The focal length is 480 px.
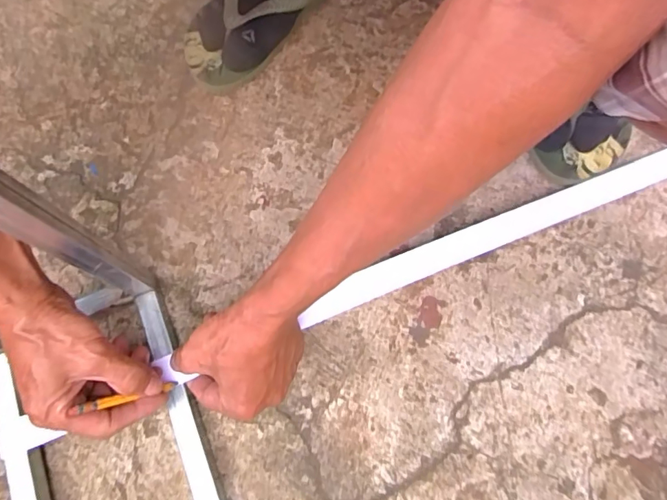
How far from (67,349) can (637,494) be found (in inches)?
17.90

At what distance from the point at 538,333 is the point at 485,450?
11.2 cm

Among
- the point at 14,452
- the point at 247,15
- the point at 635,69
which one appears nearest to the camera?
the point at 635,69

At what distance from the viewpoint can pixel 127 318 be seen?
0.449 metres

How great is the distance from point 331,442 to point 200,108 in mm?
362

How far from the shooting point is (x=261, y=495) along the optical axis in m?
0.406

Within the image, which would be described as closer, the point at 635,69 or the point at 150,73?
the point at 635,69

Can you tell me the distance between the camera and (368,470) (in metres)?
0.410

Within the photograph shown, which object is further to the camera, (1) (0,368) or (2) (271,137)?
(2) (271,137)

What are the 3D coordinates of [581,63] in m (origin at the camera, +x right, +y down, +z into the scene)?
(0.095, -0.072, 0.181)

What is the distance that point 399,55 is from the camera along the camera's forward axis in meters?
0.522

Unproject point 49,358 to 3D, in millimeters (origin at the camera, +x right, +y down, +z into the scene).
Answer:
(-196, 74, 327)

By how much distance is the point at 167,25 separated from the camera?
537 mm

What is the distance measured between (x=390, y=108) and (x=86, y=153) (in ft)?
1.288

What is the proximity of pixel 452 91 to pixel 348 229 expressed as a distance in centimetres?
9.3

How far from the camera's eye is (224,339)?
334 millimetres

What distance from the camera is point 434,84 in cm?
21.4

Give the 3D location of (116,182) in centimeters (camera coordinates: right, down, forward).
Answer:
(-22.6, -7.1, 48.5)

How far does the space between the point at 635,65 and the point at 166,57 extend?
1.574 ft

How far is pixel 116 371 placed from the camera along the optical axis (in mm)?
347

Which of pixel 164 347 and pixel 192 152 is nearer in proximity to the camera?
pixel 164 347

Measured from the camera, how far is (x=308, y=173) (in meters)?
0.486

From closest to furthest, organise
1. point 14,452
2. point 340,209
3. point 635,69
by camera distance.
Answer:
1. point 635,69
2. point 340,209
3. point 14,452
